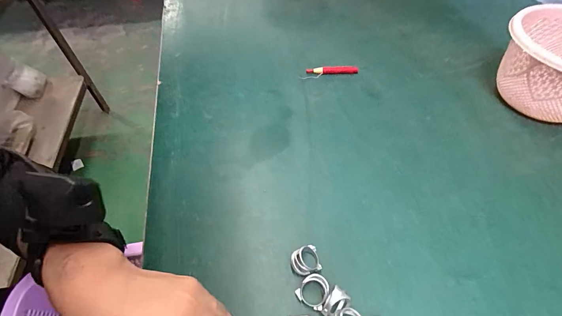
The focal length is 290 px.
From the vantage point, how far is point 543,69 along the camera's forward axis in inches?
12.38

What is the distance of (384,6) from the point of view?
53.4 cm

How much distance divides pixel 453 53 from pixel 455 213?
0.981 feet

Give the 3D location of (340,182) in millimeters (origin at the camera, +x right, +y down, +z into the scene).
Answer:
(64, 26, 311)

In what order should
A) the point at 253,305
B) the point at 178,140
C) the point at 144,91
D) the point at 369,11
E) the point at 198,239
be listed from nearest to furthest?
the point at 253,305 → the point at 198,239 → the point at 178,140 → the point at 369,11 → the point at 144,91

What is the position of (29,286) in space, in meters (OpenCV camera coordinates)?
(-0.231, 0.118, 0.269)

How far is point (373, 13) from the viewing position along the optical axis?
528 millimetres

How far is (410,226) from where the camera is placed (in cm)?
27.6

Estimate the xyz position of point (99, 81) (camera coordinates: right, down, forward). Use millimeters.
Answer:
(-900, -379, 1455)

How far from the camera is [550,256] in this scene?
0.26 metres

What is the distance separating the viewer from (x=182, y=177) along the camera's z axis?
30.7 cm

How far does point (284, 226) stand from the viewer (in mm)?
275

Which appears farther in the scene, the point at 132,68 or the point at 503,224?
the point at 132,68

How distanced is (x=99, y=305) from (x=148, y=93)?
1.54 metres

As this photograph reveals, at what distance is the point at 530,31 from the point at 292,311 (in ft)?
1.49

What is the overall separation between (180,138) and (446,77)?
1.252ft

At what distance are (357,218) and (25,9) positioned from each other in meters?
1.93

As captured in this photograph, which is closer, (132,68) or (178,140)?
(178,140)

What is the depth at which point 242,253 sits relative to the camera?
260 millimetres

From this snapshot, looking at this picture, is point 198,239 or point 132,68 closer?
point 198,239

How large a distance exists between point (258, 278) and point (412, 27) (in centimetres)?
47.3

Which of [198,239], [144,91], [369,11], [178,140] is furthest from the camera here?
[144,91]

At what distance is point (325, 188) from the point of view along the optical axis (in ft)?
1.01
